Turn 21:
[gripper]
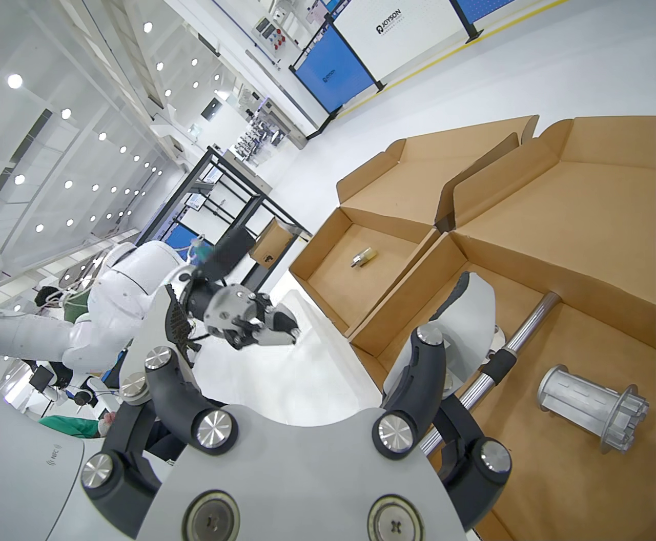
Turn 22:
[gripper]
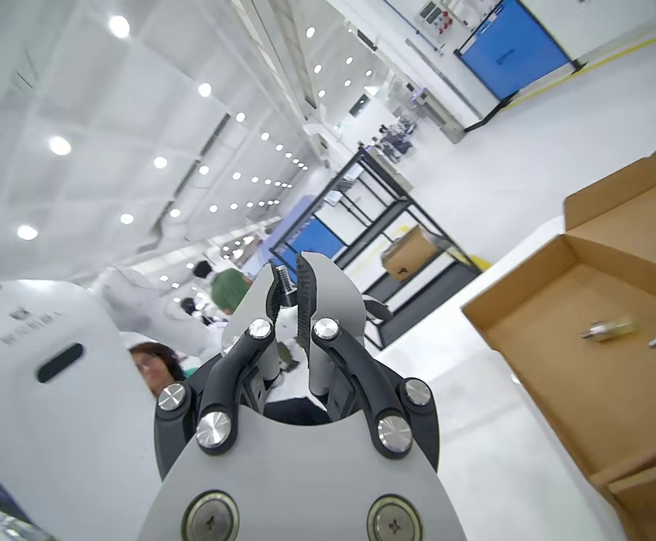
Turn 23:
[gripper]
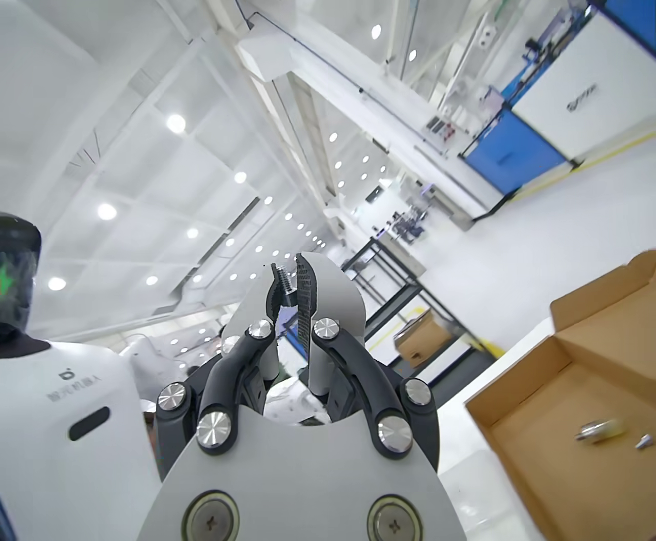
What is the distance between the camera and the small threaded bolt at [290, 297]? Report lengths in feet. 0.4 ft
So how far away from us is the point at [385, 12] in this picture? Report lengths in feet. 9.7 ft
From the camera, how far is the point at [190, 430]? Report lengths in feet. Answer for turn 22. 0.2 ft
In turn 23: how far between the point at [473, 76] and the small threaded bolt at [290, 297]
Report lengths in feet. 17.9 ft
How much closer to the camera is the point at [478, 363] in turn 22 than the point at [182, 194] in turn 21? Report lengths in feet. 2.8 ft
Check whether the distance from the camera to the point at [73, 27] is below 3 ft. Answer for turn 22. No
